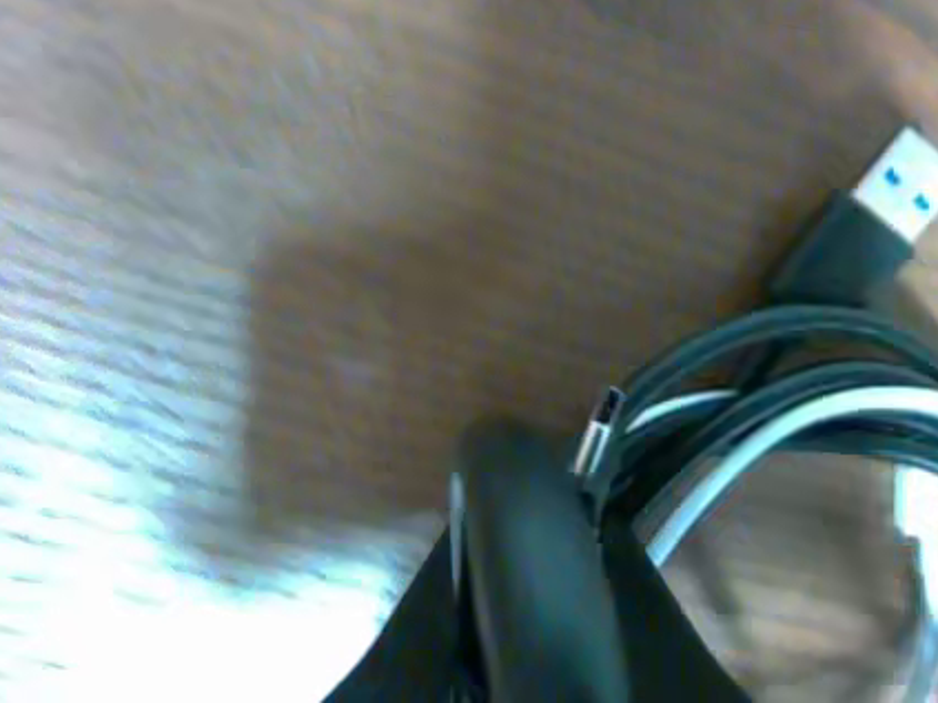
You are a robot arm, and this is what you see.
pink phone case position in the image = Not found.
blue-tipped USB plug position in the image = (910, 187)
